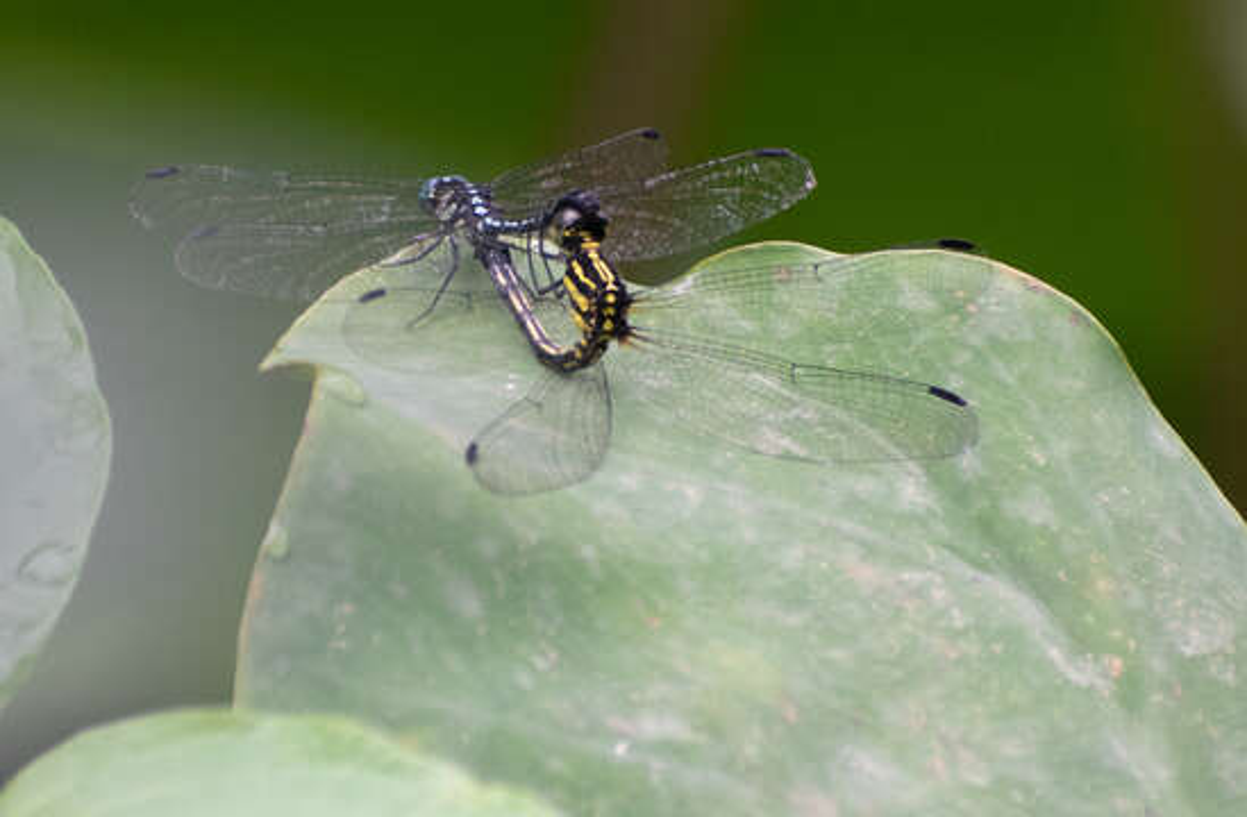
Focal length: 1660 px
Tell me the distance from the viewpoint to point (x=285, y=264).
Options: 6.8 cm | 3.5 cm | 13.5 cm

13.5 cm

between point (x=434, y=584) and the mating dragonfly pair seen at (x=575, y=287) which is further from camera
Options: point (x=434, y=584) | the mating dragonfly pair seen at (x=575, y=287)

the mating dragonfly pair seen at (x=575, y=287)

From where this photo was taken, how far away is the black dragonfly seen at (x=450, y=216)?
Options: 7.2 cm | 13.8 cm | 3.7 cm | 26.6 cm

13.8 cm

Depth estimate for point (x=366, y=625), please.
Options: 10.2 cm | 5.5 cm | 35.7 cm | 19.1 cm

10.2 cm

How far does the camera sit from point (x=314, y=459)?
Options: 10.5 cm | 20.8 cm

10.5 cm

